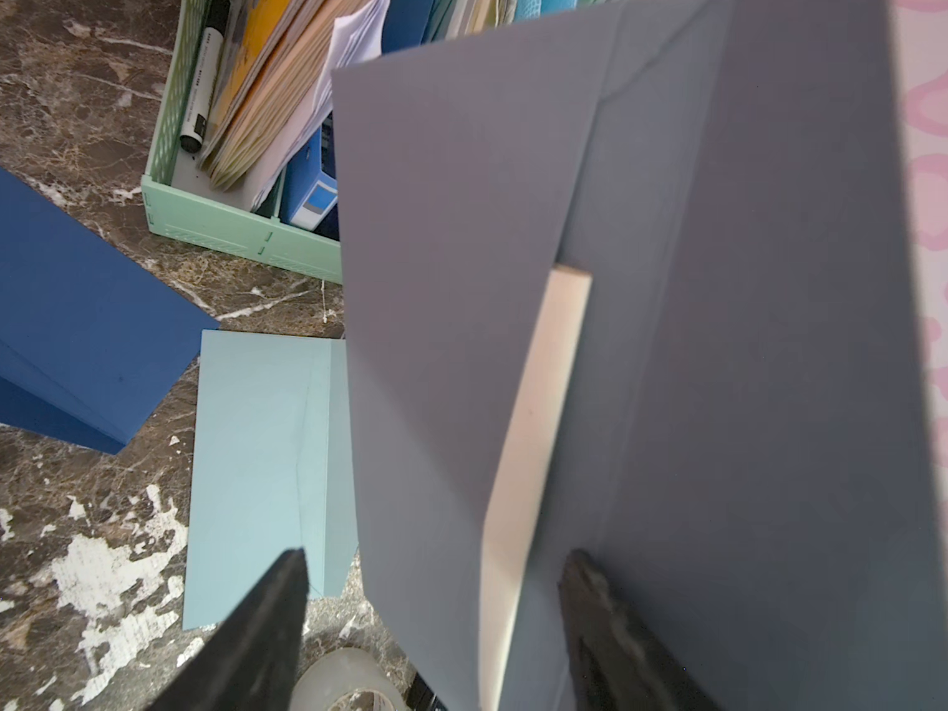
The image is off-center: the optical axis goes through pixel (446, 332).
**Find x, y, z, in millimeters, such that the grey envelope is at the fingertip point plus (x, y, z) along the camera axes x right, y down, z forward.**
(37, -80, -28)

